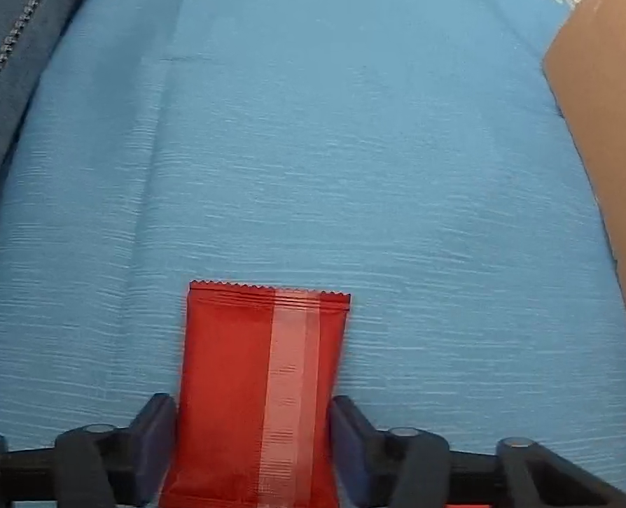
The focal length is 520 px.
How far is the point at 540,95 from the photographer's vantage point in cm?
25.6

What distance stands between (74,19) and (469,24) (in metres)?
0.22

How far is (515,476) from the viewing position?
7.8 cm

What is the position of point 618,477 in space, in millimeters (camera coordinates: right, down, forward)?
(124, 85, 167)

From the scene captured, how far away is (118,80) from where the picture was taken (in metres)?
0.23

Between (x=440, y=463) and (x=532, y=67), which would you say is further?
(x=532, y=67)

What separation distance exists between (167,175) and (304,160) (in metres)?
0.06

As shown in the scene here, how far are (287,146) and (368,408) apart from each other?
4.35 inches

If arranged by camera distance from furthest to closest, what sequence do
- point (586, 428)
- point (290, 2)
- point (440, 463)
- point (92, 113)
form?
point (290, 2) → point (92, 113) → point (586, 428) → point (440, 463)

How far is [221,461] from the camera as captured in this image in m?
0.14

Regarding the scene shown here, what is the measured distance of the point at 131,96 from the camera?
0.22 m

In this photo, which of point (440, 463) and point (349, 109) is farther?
point (349, 109)

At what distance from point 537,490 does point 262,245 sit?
13.5 cm

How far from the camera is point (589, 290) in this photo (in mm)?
204

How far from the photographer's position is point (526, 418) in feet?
0.57

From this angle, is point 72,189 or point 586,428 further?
point 72,189

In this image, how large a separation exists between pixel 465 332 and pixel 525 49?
18.7cm

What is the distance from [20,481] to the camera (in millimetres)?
76

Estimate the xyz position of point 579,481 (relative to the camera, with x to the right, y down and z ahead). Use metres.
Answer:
(0.047, 0.038, 0.075)

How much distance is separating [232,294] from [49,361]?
0.236ft

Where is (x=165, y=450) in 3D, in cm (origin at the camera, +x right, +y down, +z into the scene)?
(-3.6, 4.8, 11.8)

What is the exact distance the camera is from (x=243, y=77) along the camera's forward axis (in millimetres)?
231

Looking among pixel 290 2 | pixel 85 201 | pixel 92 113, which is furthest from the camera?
pixel 290 2
